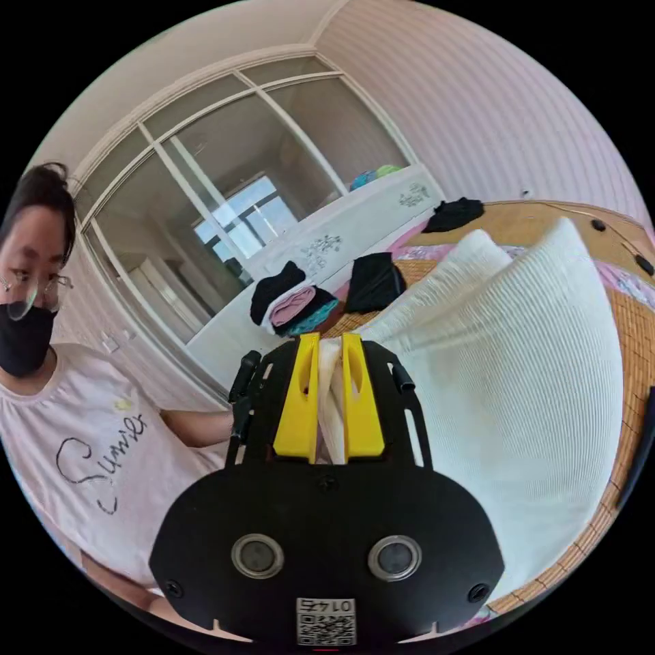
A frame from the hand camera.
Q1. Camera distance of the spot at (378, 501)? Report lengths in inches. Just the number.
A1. 1.5

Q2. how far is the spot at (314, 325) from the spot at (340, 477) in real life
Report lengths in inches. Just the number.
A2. 43.9

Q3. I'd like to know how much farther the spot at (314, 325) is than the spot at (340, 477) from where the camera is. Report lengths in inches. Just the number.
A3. 43.7

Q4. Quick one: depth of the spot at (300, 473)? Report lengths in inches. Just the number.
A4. 1.8

